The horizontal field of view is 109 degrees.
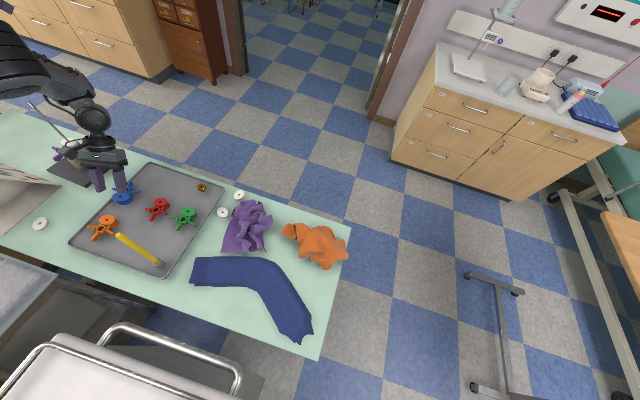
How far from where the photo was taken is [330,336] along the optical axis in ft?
4.48

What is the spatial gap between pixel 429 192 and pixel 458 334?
1.11m

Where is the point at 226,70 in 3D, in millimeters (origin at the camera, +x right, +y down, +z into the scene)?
(-1011, -1400, 2506)

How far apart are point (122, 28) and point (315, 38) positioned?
231.8 centimetres

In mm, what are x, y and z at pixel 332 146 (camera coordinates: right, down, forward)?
(119, -510, 2211)

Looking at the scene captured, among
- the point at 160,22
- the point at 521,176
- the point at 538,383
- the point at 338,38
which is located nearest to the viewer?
the point at 538,383

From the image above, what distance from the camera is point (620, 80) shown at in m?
1.68

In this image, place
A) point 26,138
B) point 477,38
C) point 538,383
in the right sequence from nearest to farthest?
point 26,138
point 538,383
point 477,38

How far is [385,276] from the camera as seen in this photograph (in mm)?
1613

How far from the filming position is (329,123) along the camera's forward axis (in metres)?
2.38

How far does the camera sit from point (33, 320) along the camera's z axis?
986 mm

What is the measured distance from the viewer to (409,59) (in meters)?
1.96

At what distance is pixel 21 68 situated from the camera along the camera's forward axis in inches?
13.23

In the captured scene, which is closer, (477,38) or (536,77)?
(536,77)

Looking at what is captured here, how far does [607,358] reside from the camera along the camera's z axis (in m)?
1.55

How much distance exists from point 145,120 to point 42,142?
53.65 inches

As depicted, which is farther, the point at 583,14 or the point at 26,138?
the point at 583,14

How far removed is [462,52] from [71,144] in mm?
2332

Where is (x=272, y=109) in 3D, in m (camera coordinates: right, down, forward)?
(-0.483, -0.921, 2.359)

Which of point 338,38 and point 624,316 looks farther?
point 338,38

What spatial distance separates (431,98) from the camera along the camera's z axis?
157.2cm

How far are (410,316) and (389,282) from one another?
234mm

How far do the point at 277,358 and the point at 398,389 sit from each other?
0.69 metres
